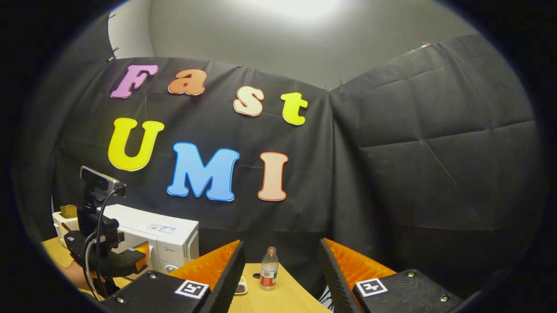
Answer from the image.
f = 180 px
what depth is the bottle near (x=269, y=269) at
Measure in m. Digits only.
0.492

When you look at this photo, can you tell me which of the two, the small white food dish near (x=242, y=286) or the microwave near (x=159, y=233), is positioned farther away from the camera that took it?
small white food dish

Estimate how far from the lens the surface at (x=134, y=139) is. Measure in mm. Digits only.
713

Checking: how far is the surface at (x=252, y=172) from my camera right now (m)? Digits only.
0.922

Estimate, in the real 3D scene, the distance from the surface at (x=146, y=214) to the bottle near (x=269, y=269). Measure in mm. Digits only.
532

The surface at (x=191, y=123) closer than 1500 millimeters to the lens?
yes

